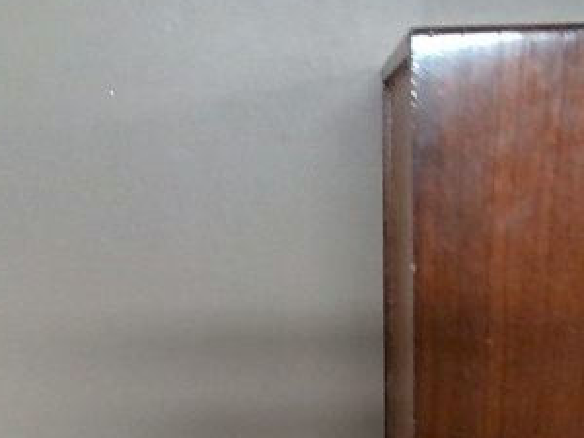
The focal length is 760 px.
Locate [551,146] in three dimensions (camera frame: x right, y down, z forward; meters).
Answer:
(0.124, -0.034, 0.361)

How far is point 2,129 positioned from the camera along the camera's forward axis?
581 mm

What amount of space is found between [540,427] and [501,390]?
0.03 metres

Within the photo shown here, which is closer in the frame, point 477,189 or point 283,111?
point 477,189

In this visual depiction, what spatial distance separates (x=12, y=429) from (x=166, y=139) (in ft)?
0.88

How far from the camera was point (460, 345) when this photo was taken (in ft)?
1.22

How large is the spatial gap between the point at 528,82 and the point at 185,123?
0.29m

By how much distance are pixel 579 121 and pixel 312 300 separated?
0.914 ft

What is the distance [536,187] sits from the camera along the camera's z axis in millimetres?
363

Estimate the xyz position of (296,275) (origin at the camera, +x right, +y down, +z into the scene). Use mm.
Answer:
(4, 44, 584)

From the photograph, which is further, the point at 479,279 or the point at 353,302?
the point at 353,302

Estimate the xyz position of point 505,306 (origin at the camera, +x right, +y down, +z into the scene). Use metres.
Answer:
(0.105, 0.043, 0.369)

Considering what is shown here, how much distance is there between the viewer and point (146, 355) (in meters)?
0.59

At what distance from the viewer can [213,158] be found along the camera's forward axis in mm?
577

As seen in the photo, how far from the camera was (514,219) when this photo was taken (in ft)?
1.20

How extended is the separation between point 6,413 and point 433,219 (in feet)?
1.36

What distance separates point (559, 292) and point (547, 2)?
0.908 feet

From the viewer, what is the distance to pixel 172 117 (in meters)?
0.57

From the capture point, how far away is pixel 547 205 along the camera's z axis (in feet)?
1.19

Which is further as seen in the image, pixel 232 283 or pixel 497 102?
pixel 232 283

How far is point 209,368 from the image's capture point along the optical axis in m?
0.59
